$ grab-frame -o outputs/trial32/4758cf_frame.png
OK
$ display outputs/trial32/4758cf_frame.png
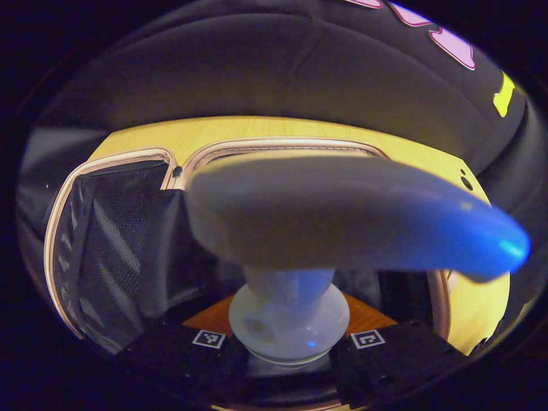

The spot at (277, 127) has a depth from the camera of 34 centimetres.
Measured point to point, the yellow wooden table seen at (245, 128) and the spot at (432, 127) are 44 centimetres apart.
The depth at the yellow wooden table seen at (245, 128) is 33 centimetres.
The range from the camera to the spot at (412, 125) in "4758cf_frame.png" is 29 centimetres.
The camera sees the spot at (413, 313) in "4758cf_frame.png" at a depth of 10 centimetres.
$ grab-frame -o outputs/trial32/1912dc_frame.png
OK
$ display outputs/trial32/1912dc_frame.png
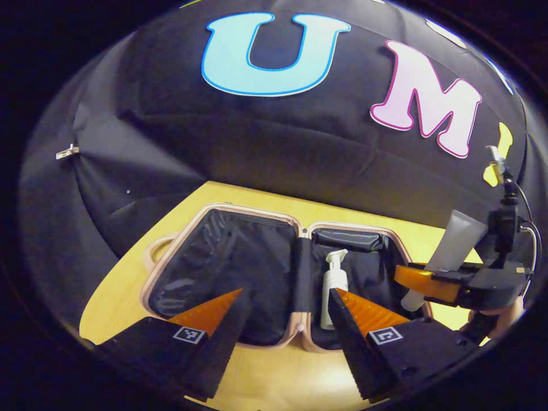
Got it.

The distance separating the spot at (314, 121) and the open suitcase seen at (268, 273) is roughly 37 centimetres.
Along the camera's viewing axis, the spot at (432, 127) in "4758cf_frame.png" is 28 centimetres out.
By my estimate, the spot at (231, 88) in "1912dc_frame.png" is 33 centimetres from the camera.
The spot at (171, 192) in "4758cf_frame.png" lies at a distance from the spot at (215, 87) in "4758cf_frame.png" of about 23 centimetres.
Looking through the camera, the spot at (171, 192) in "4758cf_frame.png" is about 15 centimetres away.
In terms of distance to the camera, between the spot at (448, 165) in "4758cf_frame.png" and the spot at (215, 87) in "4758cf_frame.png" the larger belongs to the spot at (448, 165) in "4758cf_frame.png".
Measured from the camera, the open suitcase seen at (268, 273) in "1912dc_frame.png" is 31 centimetres away.
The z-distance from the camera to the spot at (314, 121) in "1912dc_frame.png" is 37 centimetres.
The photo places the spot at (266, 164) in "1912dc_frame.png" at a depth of 50 centimetres.
